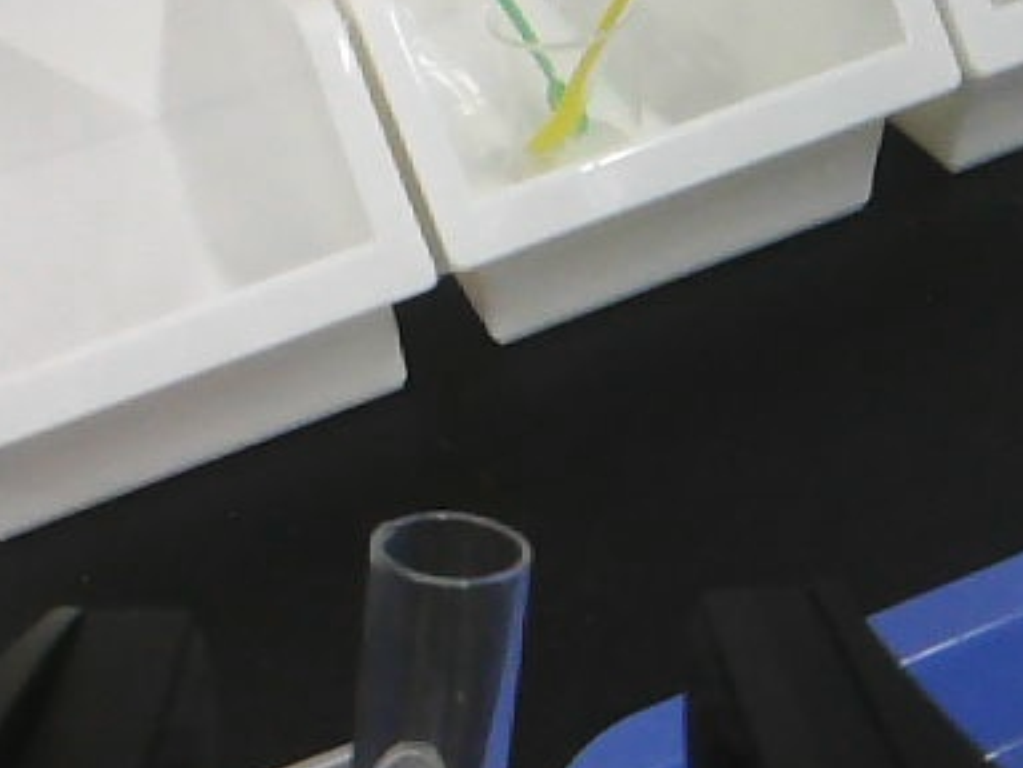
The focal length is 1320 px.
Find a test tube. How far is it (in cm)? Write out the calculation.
Location: (446, 572)
Edge pixels: (354, 734), (508, 749)
Apparent size = √((508 - 354)² + (749 - 734)²) = 155 px
Real size ≈ 1.8 cm
Depth = focal length × real size / apparent size = 1320 × 1.8 / 155 = 15.3 cm
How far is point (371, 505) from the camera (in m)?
0.37
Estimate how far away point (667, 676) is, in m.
0.32
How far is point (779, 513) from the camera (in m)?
0.35
